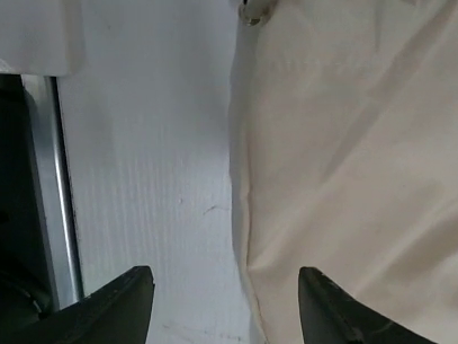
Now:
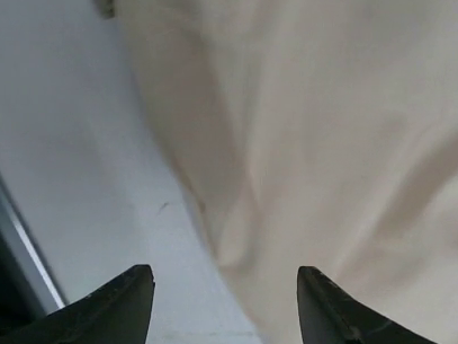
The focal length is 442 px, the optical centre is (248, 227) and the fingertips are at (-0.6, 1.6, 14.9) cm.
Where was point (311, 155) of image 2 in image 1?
[367, 195]
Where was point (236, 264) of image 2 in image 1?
[264, 271]
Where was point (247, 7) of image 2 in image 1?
[384, 67]
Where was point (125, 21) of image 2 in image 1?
[274, 38]
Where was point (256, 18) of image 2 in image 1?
[386, 79]
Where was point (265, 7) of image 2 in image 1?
[396, 72]
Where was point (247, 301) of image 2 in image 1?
[260, 307]
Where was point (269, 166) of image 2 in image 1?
[332, 196]
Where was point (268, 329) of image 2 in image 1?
[270, 335]
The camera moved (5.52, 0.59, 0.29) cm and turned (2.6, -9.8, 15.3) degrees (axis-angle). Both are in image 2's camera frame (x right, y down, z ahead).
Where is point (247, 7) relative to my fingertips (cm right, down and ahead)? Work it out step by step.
Same point in image 1: (384, 67)
Lens distortion: small
Without the rotation = (384, 67) rotated by (-2.6, 9.8, -15.3) degrees = (420, 39)
Shift in x = 420 − 247 = 173 px
Pixels from centre = 420 − 248 = 172 px
Depth = (focal length × move right − pixels from centre × move ahead) ÷ shift = (442 × 5.52 − 172 × 0.29) ÷ 173 = (2439.84 − 49.88) ÷ 173 = 2389.96 ÷ 173 = 13.8 cm
Right of the camera = (x − centre x) × depth ÷ focal length = (247 − 248) × 13.8 ÷ 442 = 0.0 cm
Down from the camera = (y − centre y) × depth ÷ focal length = (7 − 227) × 13.8 ÷ 442 = -6.9 cm
From the fingertips = (right, down, depth) − fingertips = (0.0, -6.9, 13.8) − (-0.6, 1.6, 14.9) = (0.6, -8.5, -1.1) cm
Would the fingertips close on that exact spot? no
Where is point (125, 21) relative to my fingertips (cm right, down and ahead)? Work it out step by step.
Same point in image 1: (274, 38)
Lens distortion: small
Without the rotation = (274, 38) rotated by (-2.6, 9.8, -15.3) degrees = (301, 48)
Shift in x = 301 − 125 = 176 px
Pixels from centre = 301 − 248 = 53 px
Depth = (focal length × move right − pixels from centre × move ahead) ÷ shift = (442 × 5.52 − 53 × 0.29) ÷ 176 = (2439.84 − 15.37) ÷ 176 = 2424.47 ÷ 176 = 13.8 cm
Right of the camera = (x − centre x) × depth ÷ focal length = (125 − 248) × 13.8 ÷ 442 = -3.8 cm
Down from the camera = (y − centre y) × depth ÷ focal length = (21 − 227) × 13.8 ÷ 442 = -6.4 cm
From the fingertips = (right, down, depth) − fingertips = (-3.8, -6.4, 13.8) − (-0.6, 1.6, 14.9) = (-3.2, -8.0, -1.1) cm
Would the fingertips close on that exact spot? no
